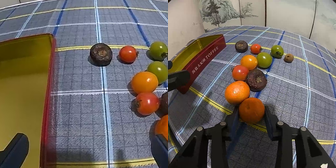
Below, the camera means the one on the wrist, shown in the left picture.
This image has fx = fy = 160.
The spot at pixel [67, 66] and the empty gold-lined red tin located at [48, 96] sit about 11.4 centimetres from each other.
Comparing the empty gold-lined red tin located at [48, 96] with the spot at pixel [108, 69], the nearer to the camera is the empty gold-lined red tin located at [48, 96].
Comparing the spot at pixel [29, 131] with the spot at pixel [67, 59], the object at greater depth is the spot at pixel [67, 59].
How much farther the spot at pixel [67, 66] is than the spot at pixel [133, 107] from the camera: 6.5 centimetres.
Taking depth into account, the spot at pixel [100, 48] and the spot at pixel [29, 131] are 17.5 centimetres apart.
